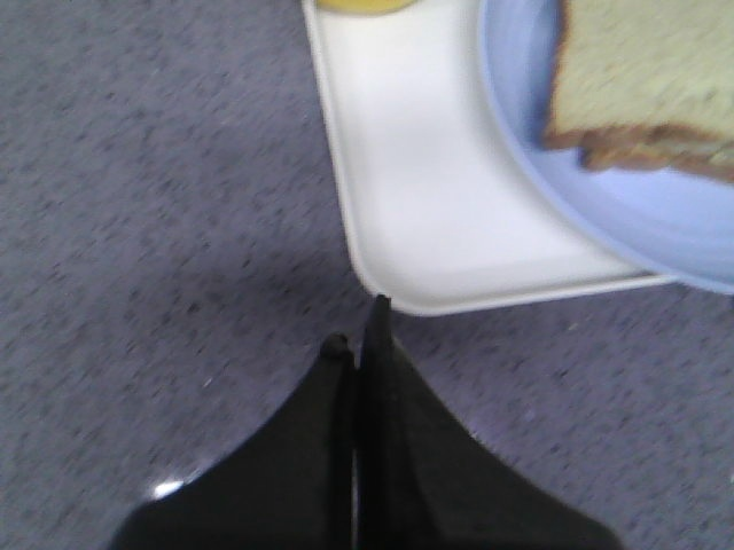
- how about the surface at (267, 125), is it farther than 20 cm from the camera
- Yes.
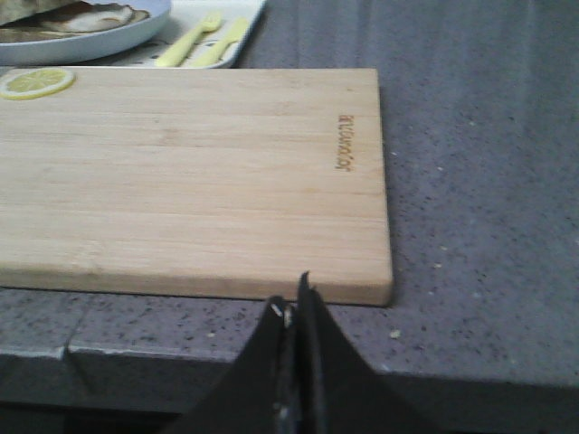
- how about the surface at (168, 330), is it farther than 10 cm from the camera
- Yes.
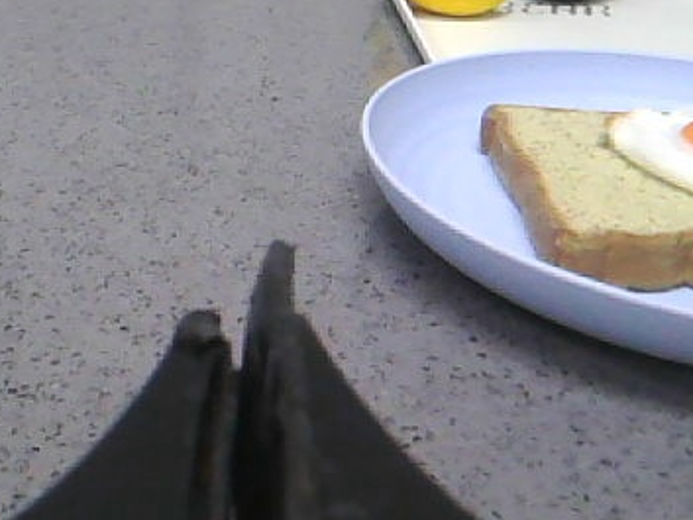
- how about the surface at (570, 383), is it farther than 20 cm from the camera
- Yes.
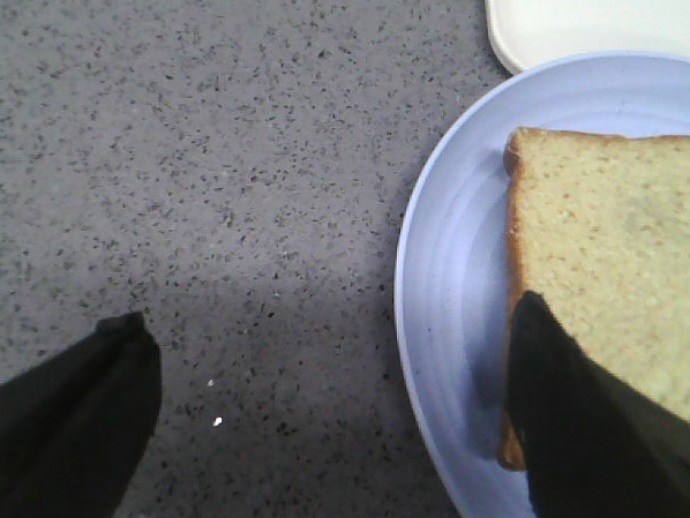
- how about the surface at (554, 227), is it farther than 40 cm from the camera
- No.
